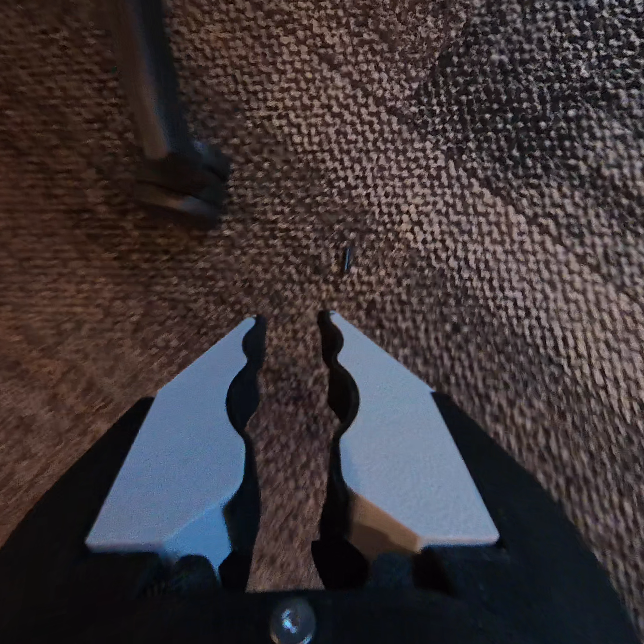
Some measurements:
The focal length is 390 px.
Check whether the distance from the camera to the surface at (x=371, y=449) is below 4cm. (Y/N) N
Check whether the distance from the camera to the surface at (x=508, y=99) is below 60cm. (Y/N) Y
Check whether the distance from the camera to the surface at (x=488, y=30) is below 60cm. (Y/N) Y
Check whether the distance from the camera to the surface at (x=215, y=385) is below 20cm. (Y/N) Y
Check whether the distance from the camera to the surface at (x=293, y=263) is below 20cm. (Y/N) N
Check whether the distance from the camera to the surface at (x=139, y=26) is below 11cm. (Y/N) N
